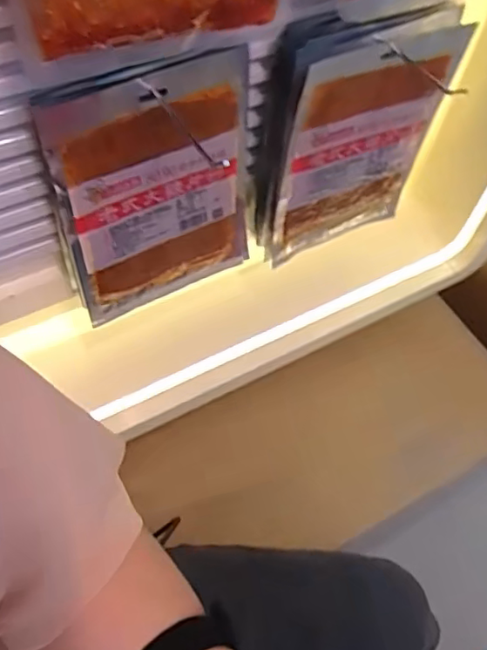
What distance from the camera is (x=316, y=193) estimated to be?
0.592 m

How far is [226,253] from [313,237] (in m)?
0.104

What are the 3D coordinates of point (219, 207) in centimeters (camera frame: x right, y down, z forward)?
(-2.3, -11.3, 56.5)

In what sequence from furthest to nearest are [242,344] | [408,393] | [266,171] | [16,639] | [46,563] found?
[408,393] > [242,344] > [266,171] > [16,639] > [46,563]

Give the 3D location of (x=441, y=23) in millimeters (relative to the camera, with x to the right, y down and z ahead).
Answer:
(173, -263, 506)

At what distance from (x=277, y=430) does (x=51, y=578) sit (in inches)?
16.60

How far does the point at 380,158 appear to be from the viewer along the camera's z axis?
595 mm

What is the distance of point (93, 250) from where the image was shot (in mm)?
514

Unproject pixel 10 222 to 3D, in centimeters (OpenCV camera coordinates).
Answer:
(-19.9, -8.8, 49.7)

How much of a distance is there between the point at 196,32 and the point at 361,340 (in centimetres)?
45.1

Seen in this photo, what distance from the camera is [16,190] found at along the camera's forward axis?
0.474m

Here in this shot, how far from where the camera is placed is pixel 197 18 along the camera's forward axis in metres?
0.352

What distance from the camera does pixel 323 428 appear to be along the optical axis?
2.333 ft

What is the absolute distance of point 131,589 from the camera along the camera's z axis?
0.330 m

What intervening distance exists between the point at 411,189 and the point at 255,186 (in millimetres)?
247

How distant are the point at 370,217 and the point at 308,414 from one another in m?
0.240

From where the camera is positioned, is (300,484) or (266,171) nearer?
(266,171)

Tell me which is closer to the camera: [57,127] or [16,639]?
[16,639]

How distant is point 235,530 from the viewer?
2.208 feet

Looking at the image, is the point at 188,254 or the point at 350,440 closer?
the point at 188,254

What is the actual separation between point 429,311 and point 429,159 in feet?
0.629

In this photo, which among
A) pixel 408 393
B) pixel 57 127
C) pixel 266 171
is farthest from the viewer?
pixel 408 393

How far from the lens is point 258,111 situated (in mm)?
541
